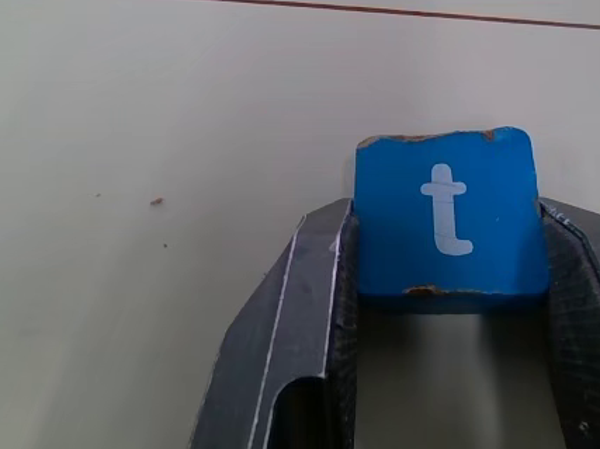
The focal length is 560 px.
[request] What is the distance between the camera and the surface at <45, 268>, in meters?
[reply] about 0.110 meters
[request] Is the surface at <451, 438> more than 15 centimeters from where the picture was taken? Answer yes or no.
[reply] no
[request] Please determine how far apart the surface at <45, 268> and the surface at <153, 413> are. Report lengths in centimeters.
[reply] about 3.7 centimeters
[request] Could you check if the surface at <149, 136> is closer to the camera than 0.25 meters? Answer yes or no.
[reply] yes
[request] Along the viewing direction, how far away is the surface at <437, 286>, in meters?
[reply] about 0.084 meters
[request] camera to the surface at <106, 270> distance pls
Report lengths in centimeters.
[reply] about 10.9 centimeters
